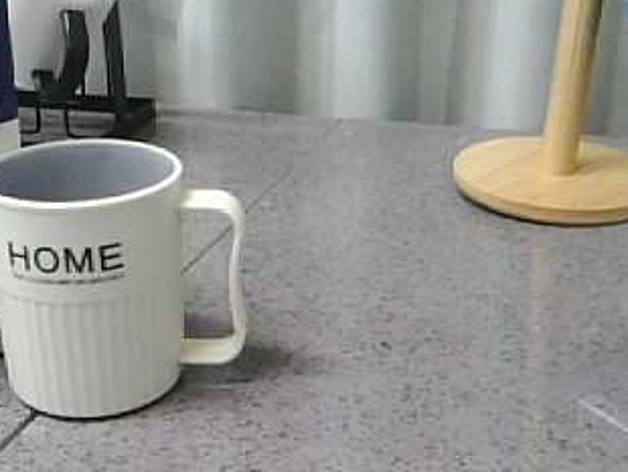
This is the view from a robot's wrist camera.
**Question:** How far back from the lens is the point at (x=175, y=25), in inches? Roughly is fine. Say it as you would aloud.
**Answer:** thirty-three inches

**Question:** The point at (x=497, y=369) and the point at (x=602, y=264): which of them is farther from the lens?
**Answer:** the point at (x=602, y=264)

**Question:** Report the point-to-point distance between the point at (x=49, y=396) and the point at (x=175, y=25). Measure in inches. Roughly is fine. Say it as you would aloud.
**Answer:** twenty inches

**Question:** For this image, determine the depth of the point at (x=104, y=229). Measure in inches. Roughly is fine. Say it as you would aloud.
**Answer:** fourteen inches

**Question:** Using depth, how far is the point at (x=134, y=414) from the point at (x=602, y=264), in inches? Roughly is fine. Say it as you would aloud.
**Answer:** eleven inches

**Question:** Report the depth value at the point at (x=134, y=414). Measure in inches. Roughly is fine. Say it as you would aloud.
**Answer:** sixteen inches

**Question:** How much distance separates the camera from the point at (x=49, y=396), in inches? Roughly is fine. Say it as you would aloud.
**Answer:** sixteen inches

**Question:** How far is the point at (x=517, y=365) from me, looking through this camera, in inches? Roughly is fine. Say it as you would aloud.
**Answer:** eighteen inches

